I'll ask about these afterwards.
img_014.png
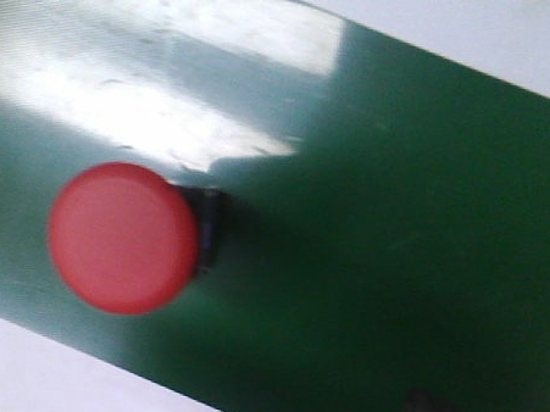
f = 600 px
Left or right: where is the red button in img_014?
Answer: left
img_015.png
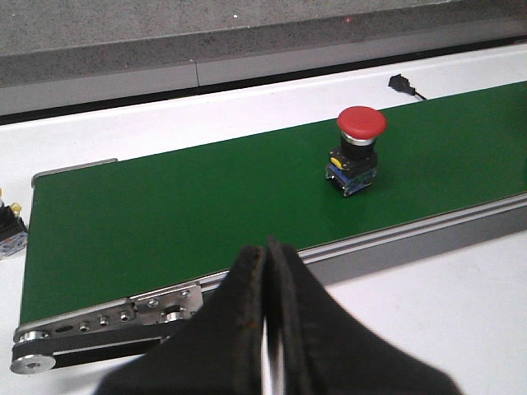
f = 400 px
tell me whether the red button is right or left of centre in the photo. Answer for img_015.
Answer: right
